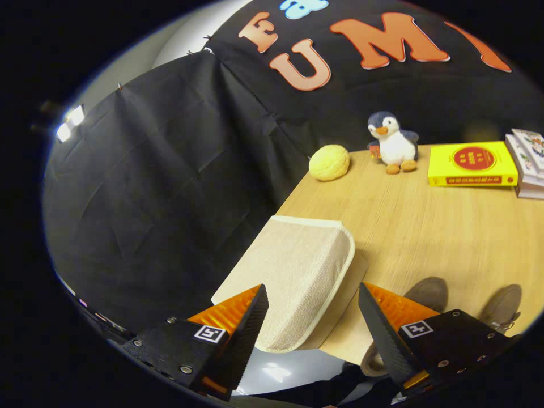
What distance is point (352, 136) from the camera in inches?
32.62

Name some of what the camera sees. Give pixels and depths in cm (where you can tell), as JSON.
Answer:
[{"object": "wooden table", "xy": [451, 232], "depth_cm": 24.8}, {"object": "yellow round plush ball", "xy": [329, 162], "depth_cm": 63.2}, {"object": "penguin plush toy", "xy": [394, 143], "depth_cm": 46.0}, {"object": "yellow book", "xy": [472, 164]}, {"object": "beige fabric storage box", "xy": [293, 275], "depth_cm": 24.8}]

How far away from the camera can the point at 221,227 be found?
989 millimetres

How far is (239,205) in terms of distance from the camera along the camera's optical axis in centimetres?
104.6

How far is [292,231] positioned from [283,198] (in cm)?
90.1

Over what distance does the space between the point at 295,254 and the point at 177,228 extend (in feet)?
2.60

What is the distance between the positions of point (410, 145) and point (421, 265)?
42.0 cm

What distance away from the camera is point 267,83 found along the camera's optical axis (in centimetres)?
86.0

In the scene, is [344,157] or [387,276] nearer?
[387,276]

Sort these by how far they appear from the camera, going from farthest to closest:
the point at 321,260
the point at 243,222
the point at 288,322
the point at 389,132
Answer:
the point at 243,222
the point at 389,132
the point at 321,260
the point at 288,322

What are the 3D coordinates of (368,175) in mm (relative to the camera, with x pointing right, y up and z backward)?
(327, 115, -571)

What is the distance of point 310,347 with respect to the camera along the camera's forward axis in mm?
238

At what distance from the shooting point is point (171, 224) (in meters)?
0.85

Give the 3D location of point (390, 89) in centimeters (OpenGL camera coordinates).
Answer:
(41.9, 52.8, -47.5)

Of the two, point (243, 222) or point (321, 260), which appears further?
point (243, 222)

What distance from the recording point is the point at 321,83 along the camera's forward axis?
0.68m

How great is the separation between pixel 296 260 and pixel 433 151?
557 millimetres

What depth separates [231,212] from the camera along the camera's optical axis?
1.02m
